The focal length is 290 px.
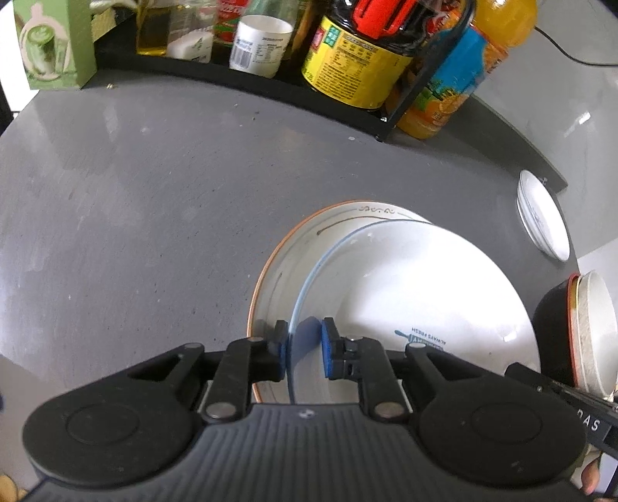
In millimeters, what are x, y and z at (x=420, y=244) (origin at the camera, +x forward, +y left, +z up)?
(197, -84, 9)

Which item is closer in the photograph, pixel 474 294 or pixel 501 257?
pixel 474 294

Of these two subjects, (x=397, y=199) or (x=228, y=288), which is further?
(x=397, y=199)

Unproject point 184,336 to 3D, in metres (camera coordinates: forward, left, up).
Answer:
(0.165, 0.077, -0.051)

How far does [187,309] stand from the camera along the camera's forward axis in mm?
173

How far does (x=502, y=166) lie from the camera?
0.429 metres

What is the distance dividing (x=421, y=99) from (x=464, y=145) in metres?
0.166

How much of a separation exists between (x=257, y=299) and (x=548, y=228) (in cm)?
56.6

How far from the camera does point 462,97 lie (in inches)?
10.34

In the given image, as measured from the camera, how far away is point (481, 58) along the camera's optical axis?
20.7 cm

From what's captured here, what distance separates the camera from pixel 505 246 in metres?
0.326

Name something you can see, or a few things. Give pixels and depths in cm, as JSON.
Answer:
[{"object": "orange-rimmed plate", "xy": [278, 263], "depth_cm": 16.8}]

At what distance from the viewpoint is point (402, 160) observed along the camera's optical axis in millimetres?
307

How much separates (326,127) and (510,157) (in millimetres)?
460

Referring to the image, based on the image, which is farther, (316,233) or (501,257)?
(501,257)

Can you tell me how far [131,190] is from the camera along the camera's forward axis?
0.617 ft

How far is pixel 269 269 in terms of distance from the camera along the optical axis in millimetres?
164

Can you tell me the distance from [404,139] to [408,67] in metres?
0.104
